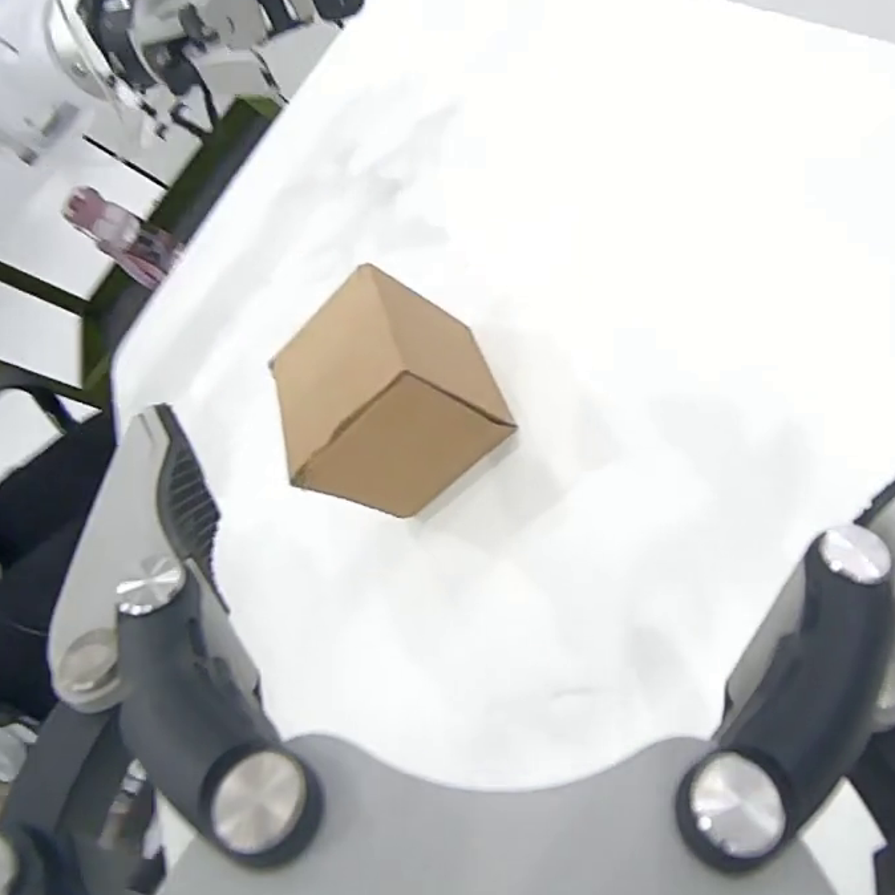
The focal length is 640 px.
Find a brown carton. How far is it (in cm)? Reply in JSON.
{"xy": [393, 404], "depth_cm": 27.9}
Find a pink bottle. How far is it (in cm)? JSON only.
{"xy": [145, 252], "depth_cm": 106.1}
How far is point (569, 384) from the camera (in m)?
0.32
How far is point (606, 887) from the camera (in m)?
0.05
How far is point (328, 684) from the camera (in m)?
0.34
